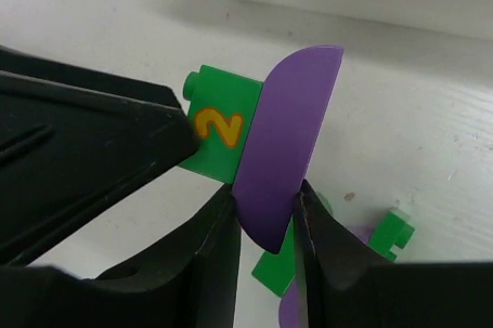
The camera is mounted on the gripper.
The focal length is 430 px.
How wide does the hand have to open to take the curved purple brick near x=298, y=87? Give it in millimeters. 18 mm
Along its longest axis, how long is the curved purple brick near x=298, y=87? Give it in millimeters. 57 mm
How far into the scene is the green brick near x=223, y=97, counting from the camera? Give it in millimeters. 123 mm
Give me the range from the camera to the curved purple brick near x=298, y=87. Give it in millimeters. 120 mm
